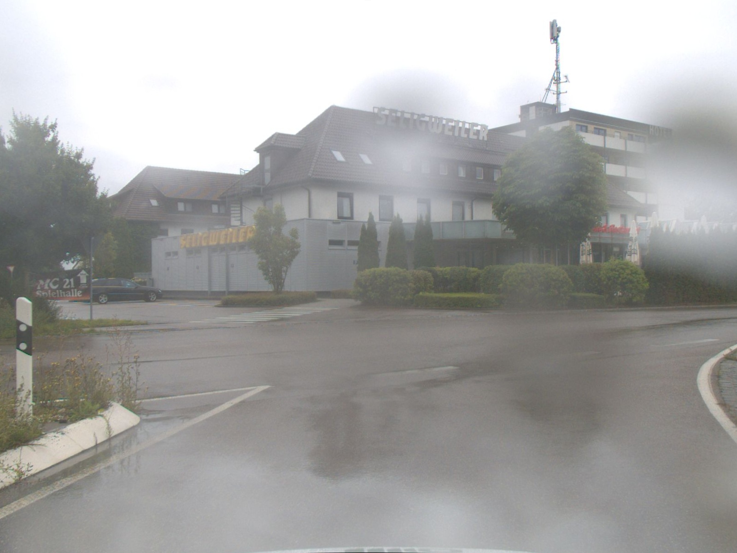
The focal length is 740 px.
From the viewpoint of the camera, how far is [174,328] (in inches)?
840

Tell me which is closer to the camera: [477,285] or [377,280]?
[377,280]

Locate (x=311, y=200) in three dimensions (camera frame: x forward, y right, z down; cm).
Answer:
(4393, -339, -427)

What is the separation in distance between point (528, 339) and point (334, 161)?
3185cm

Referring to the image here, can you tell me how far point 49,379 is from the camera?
23.9 ft

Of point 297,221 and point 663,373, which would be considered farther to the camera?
point 297,221

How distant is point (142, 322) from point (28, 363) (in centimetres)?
1816

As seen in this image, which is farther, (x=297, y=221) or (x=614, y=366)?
(x=297, y=221)

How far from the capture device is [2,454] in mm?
5676

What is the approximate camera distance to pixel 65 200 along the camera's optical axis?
23.0 meters

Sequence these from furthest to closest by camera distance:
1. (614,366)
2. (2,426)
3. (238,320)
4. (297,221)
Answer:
(297,221), (238,320), (614,366), (2,426)

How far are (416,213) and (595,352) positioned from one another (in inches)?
1446

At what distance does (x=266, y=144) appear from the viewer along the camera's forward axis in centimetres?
4846

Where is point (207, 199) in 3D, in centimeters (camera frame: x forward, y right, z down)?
(7432, -1613, -737)

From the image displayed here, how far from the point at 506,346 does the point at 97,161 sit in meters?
17.5

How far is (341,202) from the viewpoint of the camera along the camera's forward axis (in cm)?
4749

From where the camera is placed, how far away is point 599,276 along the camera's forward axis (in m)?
30.4

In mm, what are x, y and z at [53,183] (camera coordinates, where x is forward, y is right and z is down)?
(22312, -9476, -2679)

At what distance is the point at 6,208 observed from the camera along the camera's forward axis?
21.7m

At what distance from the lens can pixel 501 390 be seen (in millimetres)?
9250

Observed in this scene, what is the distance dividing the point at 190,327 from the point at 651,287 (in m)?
18.0

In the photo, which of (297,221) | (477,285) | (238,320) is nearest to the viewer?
(238,320)

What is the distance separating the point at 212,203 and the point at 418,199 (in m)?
31.4
